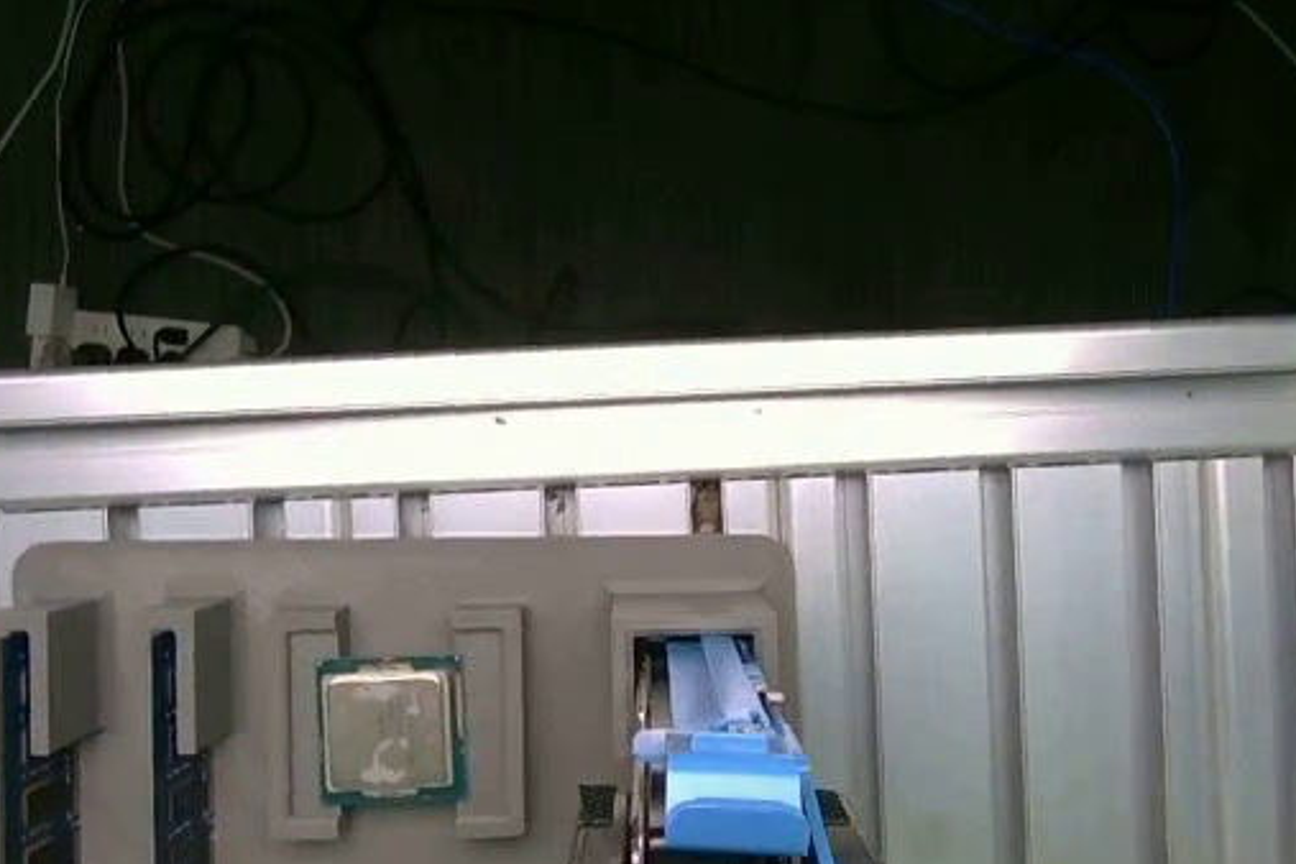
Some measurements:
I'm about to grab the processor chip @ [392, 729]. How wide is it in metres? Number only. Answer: 0.036
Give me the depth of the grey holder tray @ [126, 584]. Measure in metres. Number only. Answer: 0.267
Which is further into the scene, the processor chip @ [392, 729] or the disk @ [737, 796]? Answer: processor chip
